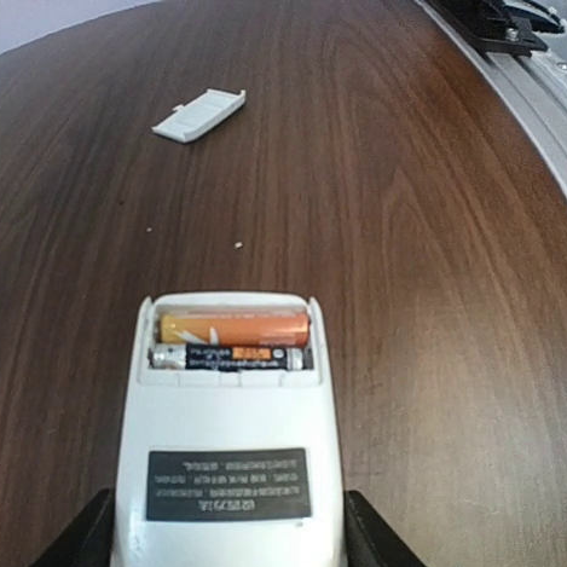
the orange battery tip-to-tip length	43 mm.
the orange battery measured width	11 mm.
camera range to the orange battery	115 mm.
